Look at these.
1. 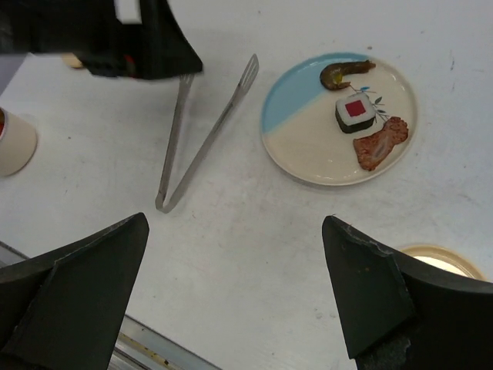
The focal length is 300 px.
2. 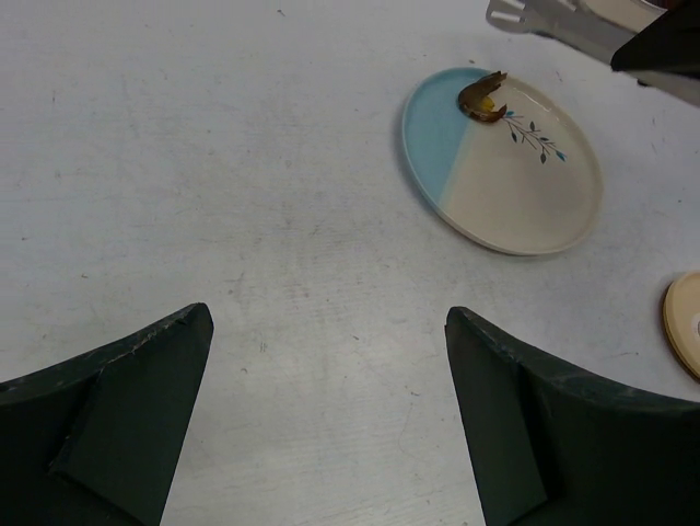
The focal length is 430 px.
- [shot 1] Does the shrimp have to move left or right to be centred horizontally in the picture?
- Left
